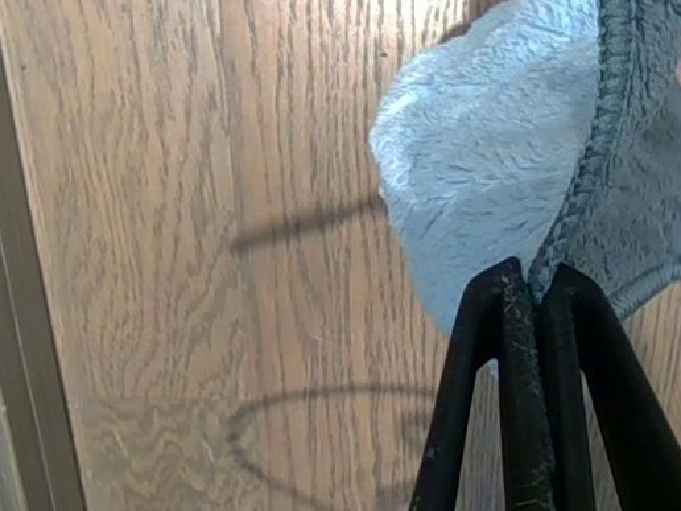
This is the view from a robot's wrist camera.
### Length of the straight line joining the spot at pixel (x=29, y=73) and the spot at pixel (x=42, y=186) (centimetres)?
6.1cm.

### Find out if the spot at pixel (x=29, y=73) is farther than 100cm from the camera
No.

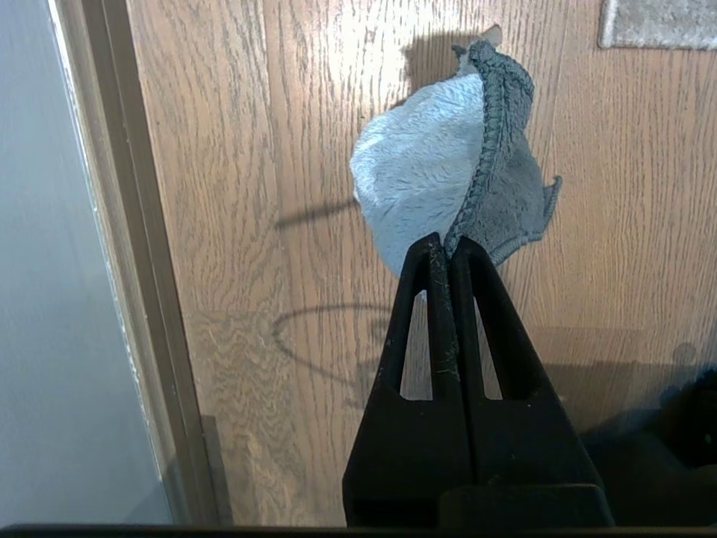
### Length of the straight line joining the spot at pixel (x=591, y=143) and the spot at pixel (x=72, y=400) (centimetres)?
49.7cm.

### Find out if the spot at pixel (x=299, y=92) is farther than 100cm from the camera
No.

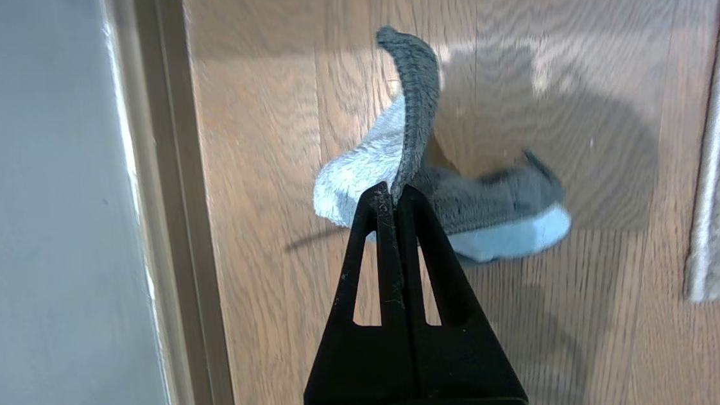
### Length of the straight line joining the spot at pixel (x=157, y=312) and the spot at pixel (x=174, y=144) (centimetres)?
14.0cm.

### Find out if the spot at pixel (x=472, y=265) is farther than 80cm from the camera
No.

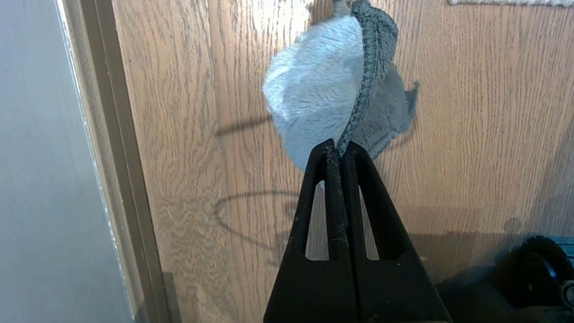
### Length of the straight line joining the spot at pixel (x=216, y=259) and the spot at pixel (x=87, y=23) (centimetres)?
37.2cm.

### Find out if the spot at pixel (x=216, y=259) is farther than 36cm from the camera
Yes.

